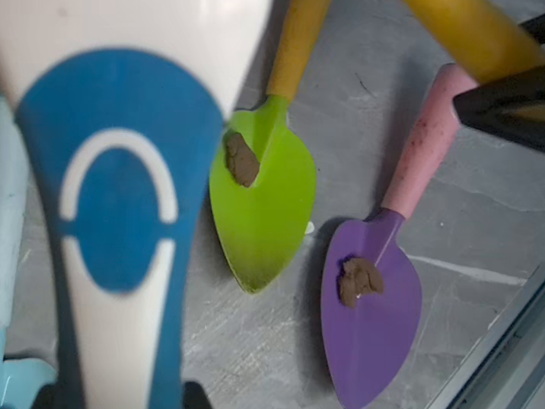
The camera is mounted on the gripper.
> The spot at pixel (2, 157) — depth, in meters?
About 0.216 meters.
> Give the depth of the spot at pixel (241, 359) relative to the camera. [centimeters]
30.5 centimeters or so.
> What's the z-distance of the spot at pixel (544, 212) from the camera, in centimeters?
That's 45.0 centimeters.
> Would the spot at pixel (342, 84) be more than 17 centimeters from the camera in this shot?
Yep.
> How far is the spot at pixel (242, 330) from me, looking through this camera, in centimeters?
That's 30.7 centimeters.
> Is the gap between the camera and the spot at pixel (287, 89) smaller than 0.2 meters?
Nope.
